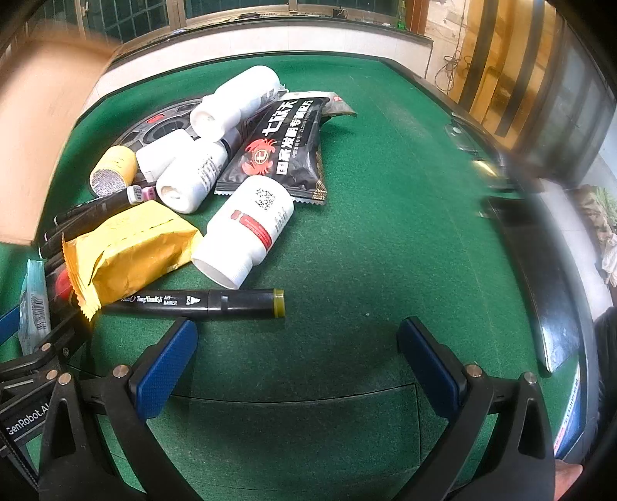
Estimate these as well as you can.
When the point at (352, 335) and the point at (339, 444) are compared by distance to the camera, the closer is the point at (339, 444).
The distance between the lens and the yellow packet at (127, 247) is 10 centimetres.
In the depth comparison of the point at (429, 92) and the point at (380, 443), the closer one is the point at (380, 443).
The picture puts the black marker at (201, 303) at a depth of 11 centimetres.
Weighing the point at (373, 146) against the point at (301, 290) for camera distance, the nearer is the point at (301, 290).
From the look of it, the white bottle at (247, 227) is 12 centimetres from the camera.
